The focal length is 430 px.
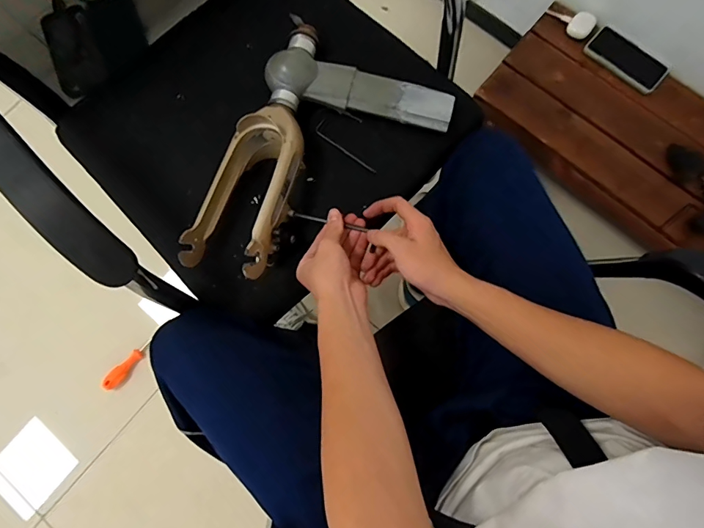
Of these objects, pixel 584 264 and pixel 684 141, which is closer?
pixel 584 264

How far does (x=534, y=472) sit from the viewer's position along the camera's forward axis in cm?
38.8

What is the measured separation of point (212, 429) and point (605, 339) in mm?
412

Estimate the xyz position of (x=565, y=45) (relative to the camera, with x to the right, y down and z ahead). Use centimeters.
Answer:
(46.2, -47.6, 95.9)

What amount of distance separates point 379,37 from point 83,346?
3.498ft

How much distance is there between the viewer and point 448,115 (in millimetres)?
592

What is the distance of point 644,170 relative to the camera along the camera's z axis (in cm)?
92.3

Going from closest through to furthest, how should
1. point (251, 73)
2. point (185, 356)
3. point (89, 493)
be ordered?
point (185, 356)
point (251, 73)
point (89, 493)

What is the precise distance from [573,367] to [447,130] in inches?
13.41

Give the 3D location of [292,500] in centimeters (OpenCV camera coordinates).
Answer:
(-6.1, 24.1, 43.7)

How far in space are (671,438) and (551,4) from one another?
94.3 centimetres

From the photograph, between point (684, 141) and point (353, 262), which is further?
point (684, 141)

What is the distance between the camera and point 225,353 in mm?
482

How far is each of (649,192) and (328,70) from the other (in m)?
0.736

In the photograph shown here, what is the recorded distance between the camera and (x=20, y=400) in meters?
1.037

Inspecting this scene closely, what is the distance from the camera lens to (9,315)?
1.068 meters

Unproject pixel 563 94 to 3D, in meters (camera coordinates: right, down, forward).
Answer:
(0.448, -0.360, 0.938)

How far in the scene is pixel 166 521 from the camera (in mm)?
913

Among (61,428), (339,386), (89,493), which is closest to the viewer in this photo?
(339,386)

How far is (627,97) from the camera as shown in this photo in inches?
36.78

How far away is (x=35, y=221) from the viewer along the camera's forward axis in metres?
0.382

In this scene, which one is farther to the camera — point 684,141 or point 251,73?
point 684,141

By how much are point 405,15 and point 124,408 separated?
1318 mm
